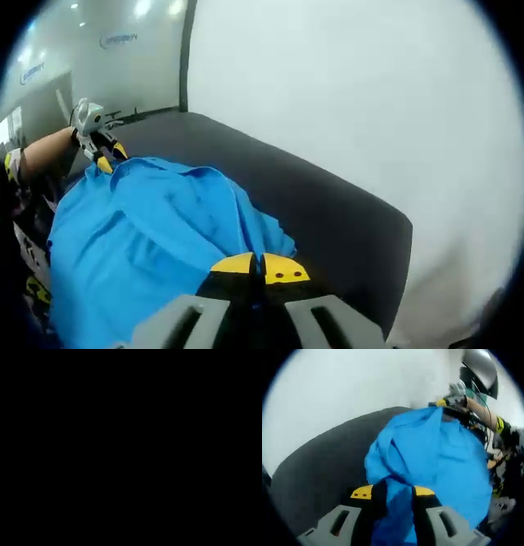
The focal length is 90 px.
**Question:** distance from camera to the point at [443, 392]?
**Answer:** 131.1 cm

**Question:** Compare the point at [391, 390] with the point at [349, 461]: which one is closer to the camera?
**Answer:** the point at [349, 461]

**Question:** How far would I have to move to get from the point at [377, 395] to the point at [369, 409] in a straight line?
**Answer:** 11.6 cm

